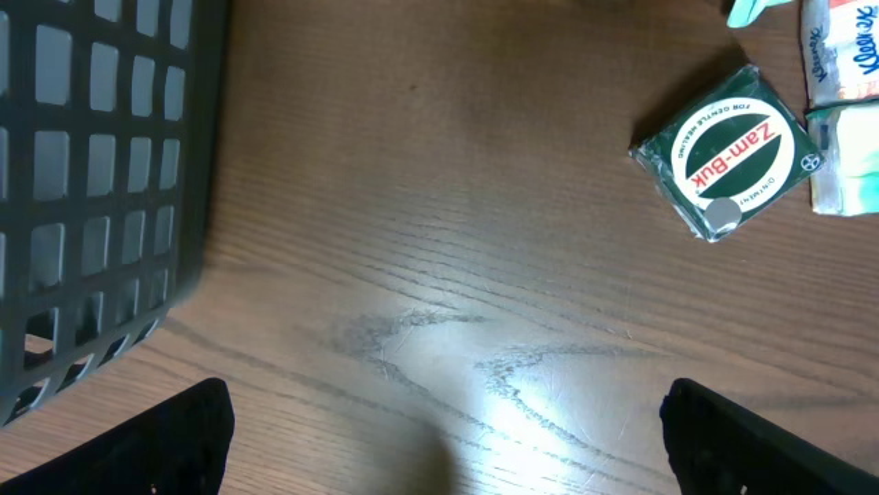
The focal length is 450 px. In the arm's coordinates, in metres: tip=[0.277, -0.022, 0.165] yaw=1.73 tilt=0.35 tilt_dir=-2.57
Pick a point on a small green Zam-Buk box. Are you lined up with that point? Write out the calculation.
Small green Zam-Buk box: at (734, 153)
Where the gripper would land: (483, 263)
Error right in the image: about 0.122 m
Error up in the image: about 0.065 m
Image right, in the arm's axes = (cos(yaw), sin(yaw)) = (cos(1.73), sin(1.73)) = (-0.159, 0.987)
Image up, in the arm's axes = (-sin(yaw), cos(yaw)) = (-0.987, -0.159)
Move = error right * image right + error up * image up = 0.122 * (-0.159, 0.987) + 0.065 * (-0.987, -0.159) = (-0.084, 0.110) m
New position = tip + move = (0.277, -0.022) + (-0.084, 0.110) = (0.193, 0.088) m
Length of the move = sqrt((-0.084)^2 + 0.110^2) = 0.138 m
Lined up (within 0.02 m)? 0.138 >= 0.02, so no
